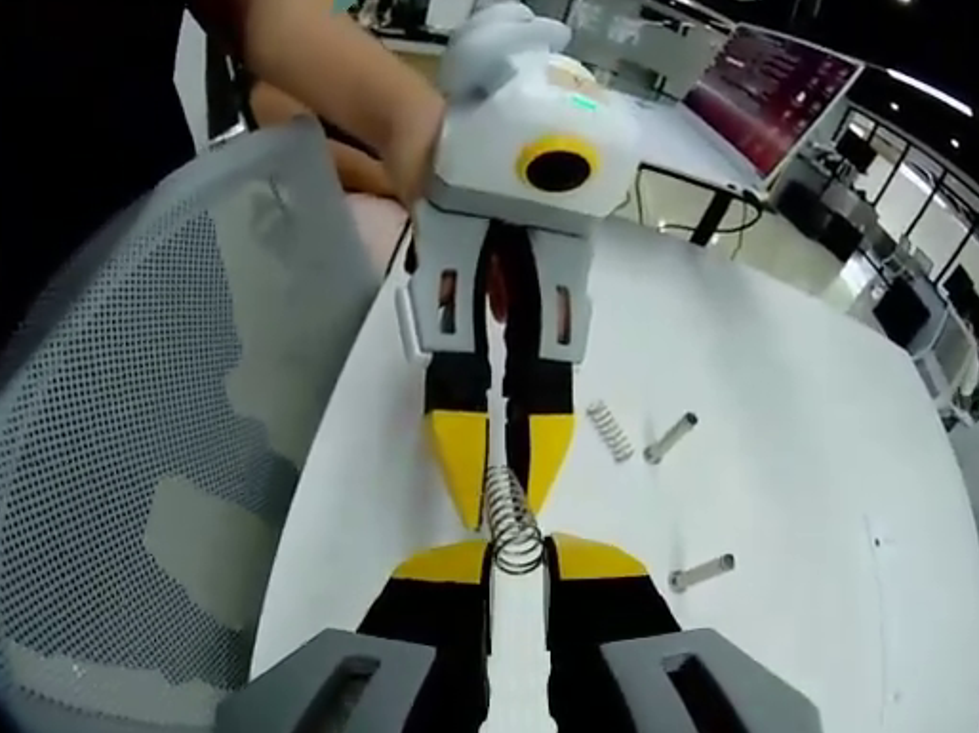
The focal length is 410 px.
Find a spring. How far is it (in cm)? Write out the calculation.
Position in the image: (606, 423)
Endpoints: (592, 403), (627, 458)
Apparent size = √((627 - 592)² + (458 - 403)²) = 65 px
Physical size ≈ 5.1 cm
Depth = focal length × physical size / apparent size = 410 × 5.1 / 65 = 32.2 cm
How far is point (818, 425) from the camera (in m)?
0.389
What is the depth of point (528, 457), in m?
0.165
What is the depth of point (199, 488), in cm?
18.2
